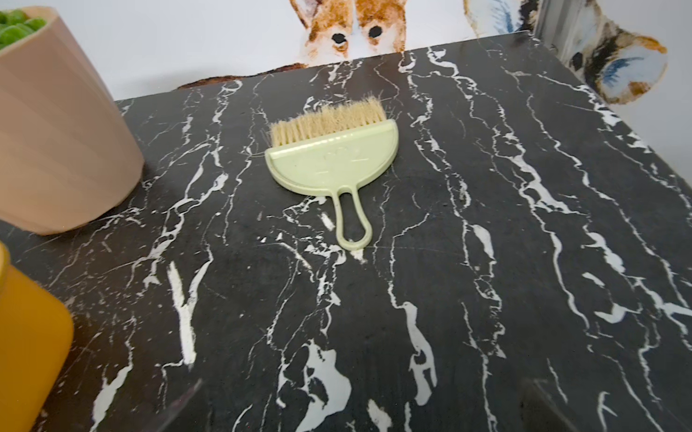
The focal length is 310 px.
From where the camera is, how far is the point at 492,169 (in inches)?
9.35

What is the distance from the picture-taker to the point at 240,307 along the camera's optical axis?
8.01 inches

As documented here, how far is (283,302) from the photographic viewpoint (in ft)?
0.655

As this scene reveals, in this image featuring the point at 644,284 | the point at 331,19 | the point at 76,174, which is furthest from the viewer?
the point at 331,19

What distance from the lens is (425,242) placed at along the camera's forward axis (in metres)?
0.208

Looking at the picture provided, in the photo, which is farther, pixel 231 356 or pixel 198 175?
pixel 198 175

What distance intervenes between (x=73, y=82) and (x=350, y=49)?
0.297 m

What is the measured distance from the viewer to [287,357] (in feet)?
0.585

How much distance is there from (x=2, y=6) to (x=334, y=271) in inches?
19.46

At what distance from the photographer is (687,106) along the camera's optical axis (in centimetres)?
24.8

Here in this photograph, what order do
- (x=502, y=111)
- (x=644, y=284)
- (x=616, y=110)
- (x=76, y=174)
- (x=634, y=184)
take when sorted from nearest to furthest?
(x=644, y=284)
(x=634, y=184)
(x=76, y=174)
(x=502, y=111)
(x=616, y=110)

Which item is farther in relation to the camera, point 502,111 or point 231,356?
point 502,111

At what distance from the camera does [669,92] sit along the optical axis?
0.857 feet

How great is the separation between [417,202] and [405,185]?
0.019 meters

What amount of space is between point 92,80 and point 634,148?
1.356ft

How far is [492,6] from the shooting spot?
385 millimetres

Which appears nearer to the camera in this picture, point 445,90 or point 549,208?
point 549,208

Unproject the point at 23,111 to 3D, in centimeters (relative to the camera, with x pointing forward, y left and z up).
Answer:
(21.2, 19.8, 6.0)

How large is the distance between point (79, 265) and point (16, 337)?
8.7 centimetres

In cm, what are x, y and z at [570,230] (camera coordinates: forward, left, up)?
(19.3, -14.6, -0.9)

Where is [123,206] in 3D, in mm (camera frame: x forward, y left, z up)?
(287, 189, 7)

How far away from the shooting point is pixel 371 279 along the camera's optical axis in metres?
0.198

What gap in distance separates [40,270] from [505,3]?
0.533 meters
